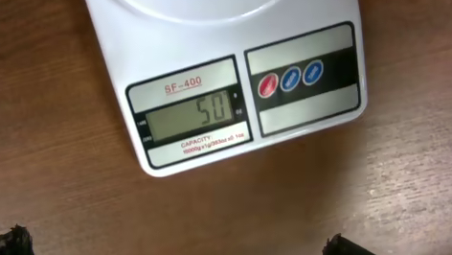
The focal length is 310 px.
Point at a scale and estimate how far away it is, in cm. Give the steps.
Location: (233, 46)
Opposite edges: (110, 75), (358, 4)
Apparent size = sqrt((358 - 110)^2 + (75 - 4)^2) = 258 px
Physical size ≈ 15.3 cm
Distance = focal length * physical size / apparent size = 310 * 15.3 / 258 = 18.4 cm
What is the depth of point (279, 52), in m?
0.186
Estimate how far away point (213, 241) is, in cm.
22.7
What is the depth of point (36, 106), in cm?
20.4
